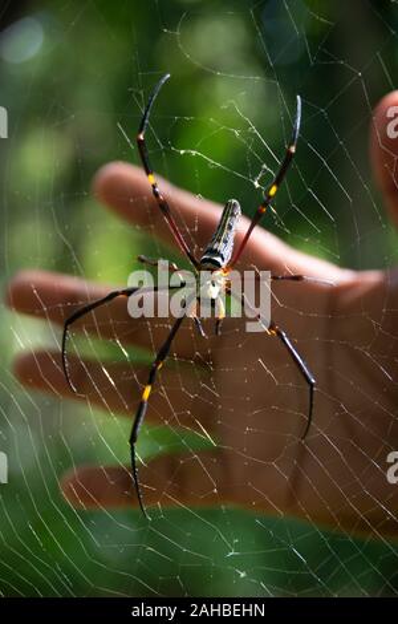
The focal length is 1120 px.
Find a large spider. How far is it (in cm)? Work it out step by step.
Position in the image: (214, 286)
Opposite edges: (142, 509), (297, 98)
Size in the image = √((297 - 142)² + (509 - 98)²) = 439 px
Actual size ≈ 13.0 cm
Depth = focal length × actual size / size in the image = 1120 × 13.0 / 439 = 33.2 cm
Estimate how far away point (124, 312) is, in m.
0.459
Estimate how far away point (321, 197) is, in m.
0.508
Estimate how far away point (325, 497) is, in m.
0.386
